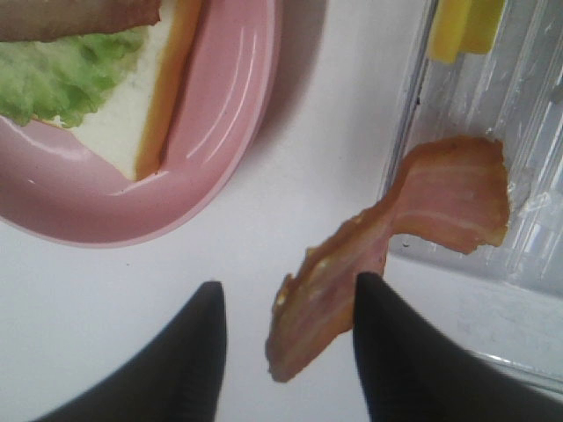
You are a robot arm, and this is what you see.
distance to the point at column 235, row 133 minus distance to the point at column 205, row 393 ... 8cm
lens-to-point at column 434, row 321 distance ... 21cm
Distance (the point at column 178, row 141, the point at column 235, row 133) ... 4cm
the point at column 222, row 83 camera distance ... 19cm
depth reading for the point at column 194, row 163 ... 20cm
distance from camera to the point at column 495, row 243 ... 18cm
the point at column 178, row 141 camera range ... 21cm
